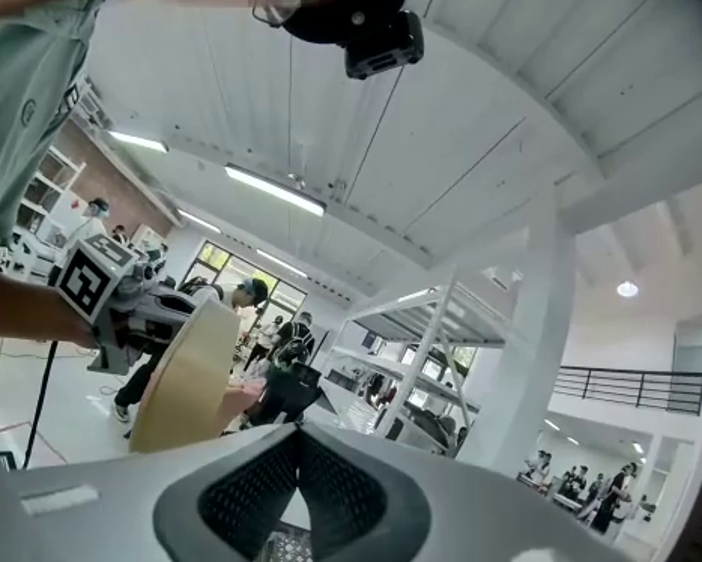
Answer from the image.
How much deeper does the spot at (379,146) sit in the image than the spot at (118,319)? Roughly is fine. Approximately 1.6 metres
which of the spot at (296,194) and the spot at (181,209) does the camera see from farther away The spot at (181,209)
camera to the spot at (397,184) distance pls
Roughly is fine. Approximately 2.1 metres
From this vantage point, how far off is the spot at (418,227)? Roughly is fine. Approximately 2.5 metres
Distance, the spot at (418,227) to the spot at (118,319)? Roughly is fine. Approximately 2.6 metres
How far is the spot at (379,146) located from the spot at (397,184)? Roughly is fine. Approximately 0.4 metres
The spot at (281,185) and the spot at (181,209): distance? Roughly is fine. Approximately 4.1 metres
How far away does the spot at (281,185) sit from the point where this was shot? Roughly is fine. Approximately 2.2 metres
